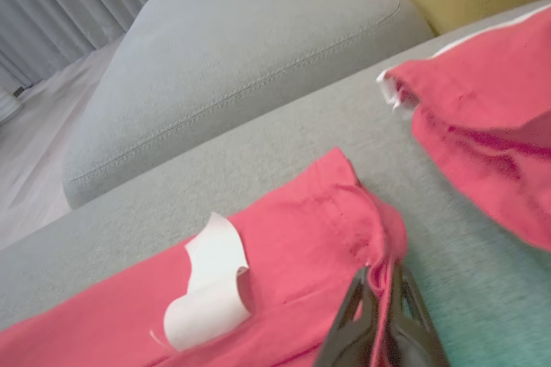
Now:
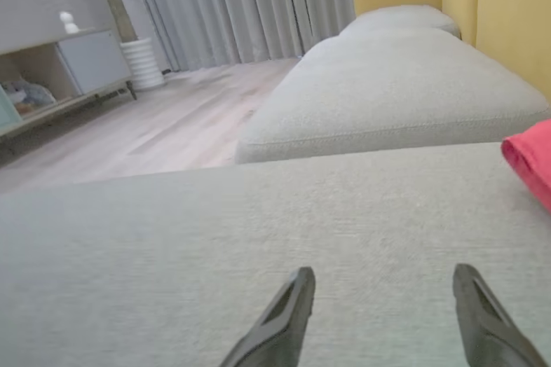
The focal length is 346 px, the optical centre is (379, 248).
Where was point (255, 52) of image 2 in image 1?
[106, 31]
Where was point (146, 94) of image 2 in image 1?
[5, 127]
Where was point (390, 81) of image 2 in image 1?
[210, 34]
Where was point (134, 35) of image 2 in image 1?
out of view
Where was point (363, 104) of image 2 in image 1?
[181, 78]
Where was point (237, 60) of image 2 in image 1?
[90, 48]
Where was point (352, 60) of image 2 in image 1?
[172, 17]
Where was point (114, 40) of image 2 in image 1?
out of view
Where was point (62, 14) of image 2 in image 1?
out of view
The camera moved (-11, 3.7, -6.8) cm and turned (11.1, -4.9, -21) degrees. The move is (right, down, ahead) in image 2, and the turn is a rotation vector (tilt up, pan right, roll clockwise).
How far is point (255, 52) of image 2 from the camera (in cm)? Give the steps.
In image 1: (106, 31)
Lens distortion: too large to triangulate
Depth by eye ≈ 325.0 cm
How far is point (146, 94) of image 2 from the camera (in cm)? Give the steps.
In image 1: (5, 127)
Lens distortion: too large to triangulate
Depth by eye ≈ 264.1 cm
